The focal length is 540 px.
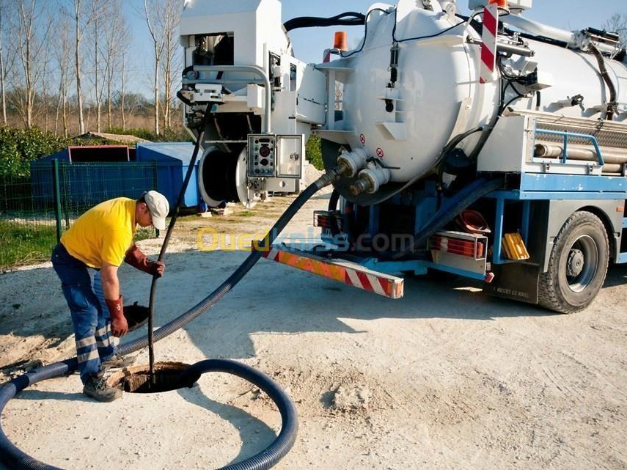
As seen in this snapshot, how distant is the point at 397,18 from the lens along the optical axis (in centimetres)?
535

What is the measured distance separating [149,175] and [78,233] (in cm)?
830

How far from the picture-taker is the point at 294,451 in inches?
129

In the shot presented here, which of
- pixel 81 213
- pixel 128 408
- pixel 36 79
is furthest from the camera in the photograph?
pixel 36 79

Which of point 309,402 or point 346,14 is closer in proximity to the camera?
point 309,402

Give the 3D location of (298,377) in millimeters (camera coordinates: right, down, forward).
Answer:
(-123, 1131, 4282)

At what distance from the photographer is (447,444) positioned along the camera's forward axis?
3388mm

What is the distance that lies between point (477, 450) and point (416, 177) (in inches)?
115

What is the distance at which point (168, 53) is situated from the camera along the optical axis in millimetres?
32850

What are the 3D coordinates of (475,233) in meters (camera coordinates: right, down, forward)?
(1.58, -0.01, 5.32)

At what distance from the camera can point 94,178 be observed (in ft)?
36.0

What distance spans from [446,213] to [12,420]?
12.9ft

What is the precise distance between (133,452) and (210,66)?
136 inches

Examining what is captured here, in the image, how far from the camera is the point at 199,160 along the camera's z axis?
569cm

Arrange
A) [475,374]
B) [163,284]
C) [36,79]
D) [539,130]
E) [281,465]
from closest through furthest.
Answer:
[281,465]
[475,374]
[539,130]
[163,284]
[36,79]

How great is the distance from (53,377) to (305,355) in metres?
1.99

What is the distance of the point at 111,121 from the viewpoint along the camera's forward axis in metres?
37.4

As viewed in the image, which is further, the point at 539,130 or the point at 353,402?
the point at 539,130

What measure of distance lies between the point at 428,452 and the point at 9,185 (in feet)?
27.0

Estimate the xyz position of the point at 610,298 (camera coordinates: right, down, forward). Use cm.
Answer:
(365, 78, 673)

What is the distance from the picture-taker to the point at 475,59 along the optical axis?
17.0 feet

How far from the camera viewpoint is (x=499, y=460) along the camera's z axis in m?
3.24
